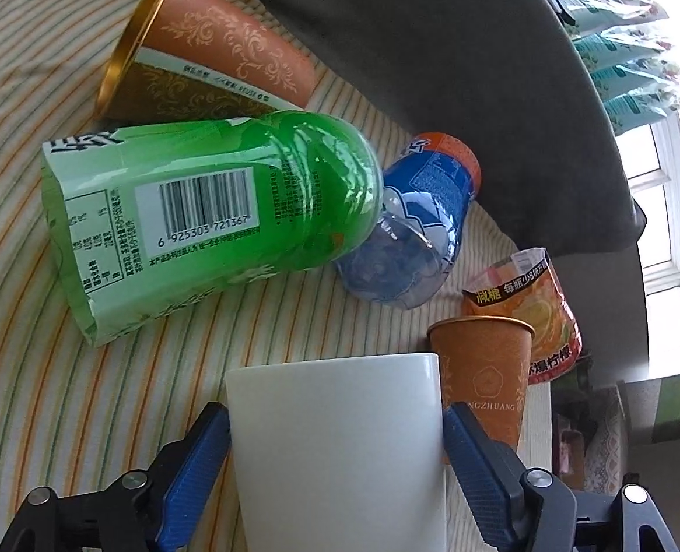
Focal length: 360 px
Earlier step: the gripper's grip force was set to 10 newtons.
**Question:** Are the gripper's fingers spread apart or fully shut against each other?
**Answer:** Spread apart

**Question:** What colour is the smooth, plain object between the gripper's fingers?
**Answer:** White

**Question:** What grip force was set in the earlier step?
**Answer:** The grip force was set to 10 newtons.

**Question:** Quick one: the spot at pixel x=585, y=158 or the white cup at pixel x=342, y=485, which is farther out from the camera?
**Answer:** the spot at pixel x=585, y=158

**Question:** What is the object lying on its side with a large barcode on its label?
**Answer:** A plastic bottle

